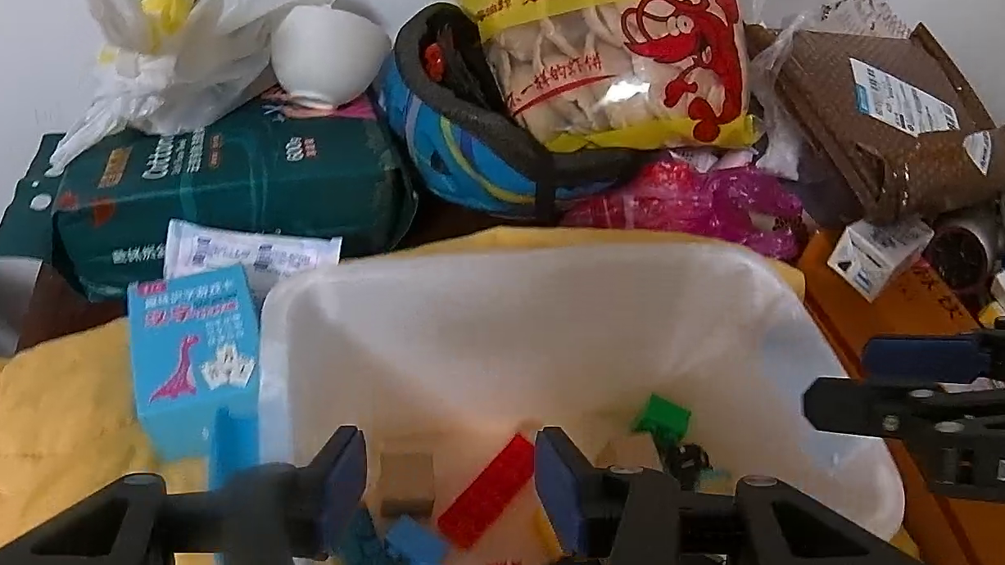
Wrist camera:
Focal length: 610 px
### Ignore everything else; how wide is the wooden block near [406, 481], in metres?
0.031 m

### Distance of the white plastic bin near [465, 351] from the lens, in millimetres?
327 mm

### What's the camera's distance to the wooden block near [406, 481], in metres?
0.328 m

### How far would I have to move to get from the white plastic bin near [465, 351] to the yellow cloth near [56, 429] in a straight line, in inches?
10.0 in

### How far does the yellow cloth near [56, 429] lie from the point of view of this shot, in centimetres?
31.0 cm

